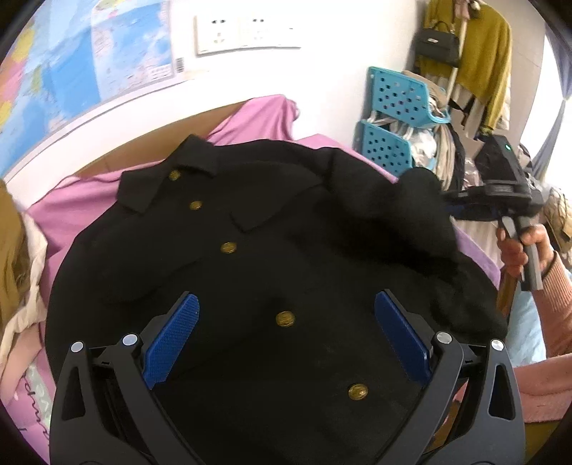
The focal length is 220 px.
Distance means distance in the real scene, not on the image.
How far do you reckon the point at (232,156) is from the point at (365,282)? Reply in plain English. My estimate is 9.8 inches.
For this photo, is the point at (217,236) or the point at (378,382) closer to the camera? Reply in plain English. Pretty sure it's the point at (378,382).
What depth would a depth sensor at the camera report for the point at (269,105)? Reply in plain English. The depth is 16.8 inches.
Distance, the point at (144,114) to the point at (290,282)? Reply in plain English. About 13.8 inches.
